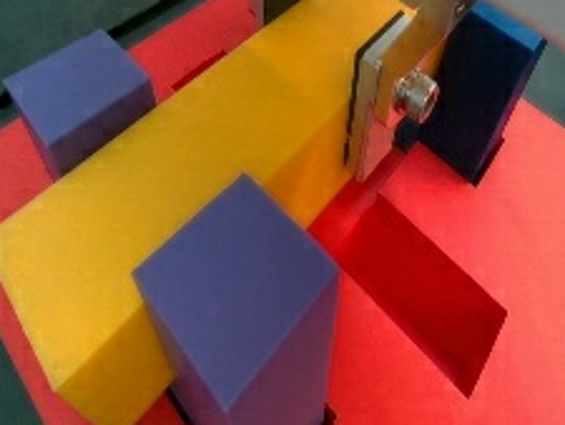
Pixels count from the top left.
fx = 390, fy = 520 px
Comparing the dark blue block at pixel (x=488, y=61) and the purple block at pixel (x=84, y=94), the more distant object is the dark blue block.
